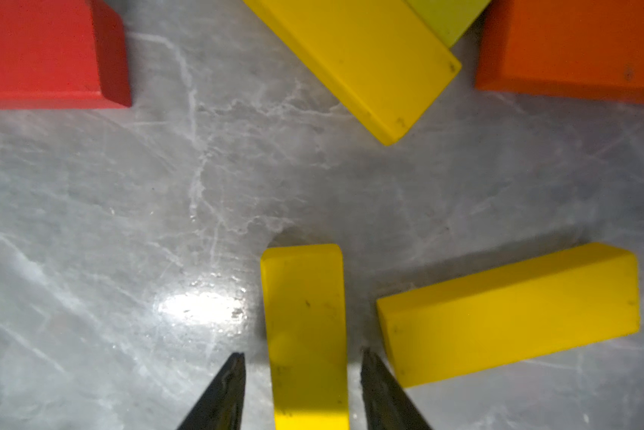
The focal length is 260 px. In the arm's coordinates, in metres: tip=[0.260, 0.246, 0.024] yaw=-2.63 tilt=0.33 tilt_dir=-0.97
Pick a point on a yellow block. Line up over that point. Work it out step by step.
Yellow block: at (304, 315)
Where the gripper would land: (293, 365)
Error right in the picture ~ 0.004 m
Error up in the picture ~ 0.020 m
Picture right, in the arm's axes = (cos(yaw), sin(yaw)) = (cos(-2.63), sin(-2.63)) = (-0.872, -0.490)
Picture up, in the arm's axes = (-sin(yaw), cos(yaw)) = (0.490, -0.872)
Move = error right * picture right + error up * picture up = 0.004 * (-0.872, -0.490) + 0.020 * (0.490, -0.872) = (0.006, -0.019) m
Goal = tip + move = (0.260, 0.246) + (0.006, -0.019) = (0.266, 0.227) m
Distance to move = sqrt(0.006**2 + (-0.019)**2) = 0.01992 m
Lined up to begin with (within 0.02 m)? 0.01992 < 0.02, so yes
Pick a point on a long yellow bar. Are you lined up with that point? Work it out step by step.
Long yellow bar: at (361, 66)
Where the gripper would land: (293, 365)
Error right in the picture ~ 0.020 m
Error up in the picture ~ 0.098 m
Picture right, in the arm's axes = (cos(yaw), sin(yaw)) = (cos(-2.63), sin(-2.63)) = (-0.872, -0.490)
Picture up, in the arm's axes = (-sin(yaw), cos(yaw)) = (0.490, -0.872)
Move = error right * picture right + error up * picture up = 0.020 * (-0.872, -0.490) + 0.098 * (0.490, -0.872) = (0.031, -0.095) m
Goal = tip + move = (0.260, 0.246) + (0.031, -0.095) = (0.291, 0.151) m
Distance to move = sqrt(0.031**2 + (-0.095)**2) = 0.100 m
Lined up (within 0.02 m)? 0.100 >= 0.02, so no
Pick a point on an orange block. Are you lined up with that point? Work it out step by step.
Orange block: at (565, 47)
Where the gripper would land: (293, 365)
Error right in the picture ~ 0.084 m
Error up in the picture ~ 0.104 m
Picture right, in the arm's axes = (cos(yaw), sin(yaw)) = (cos(-2.63), sin(-2.63)) = (-0.872, -0.490)
Picture up, in the arm's axes = (-sin(yaw), cos(yaw)) = (0.490, -0.872)
Move = error right * picture right + error up * picture up = 0.084 * (-0.872, -0.490) + 0.104 * (0.490, -0.872) = (-0.022, -0.132) m
Goal = tip + move = (0.260, 0.246) + (-0.022, -0.132) = (0.238, 0.114) m
Distance to move = sqrt((-0.022)**2 + (-0.132)**2) = 0.134 m
Lined up (within 0.02 m)? 0.134 >= 0.02, so no
